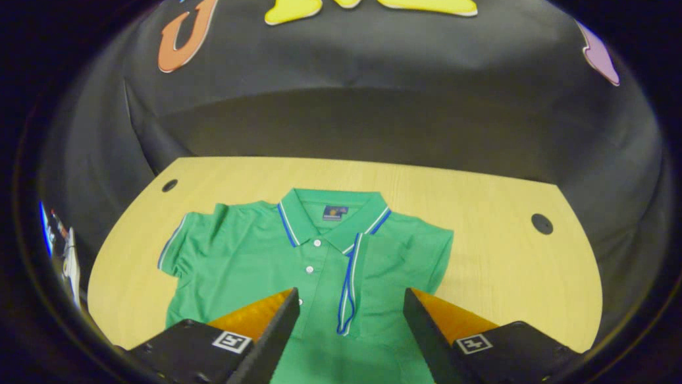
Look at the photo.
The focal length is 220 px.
the green polo shirt at (x=247, y=262) further than 50 cm from cam
Return a boolean.

False

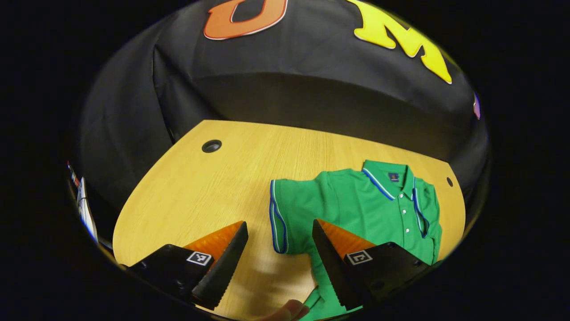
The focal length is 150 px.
the wooden table at (x=213, y=191) further than 29 cm from cam
Return a boolean.

False

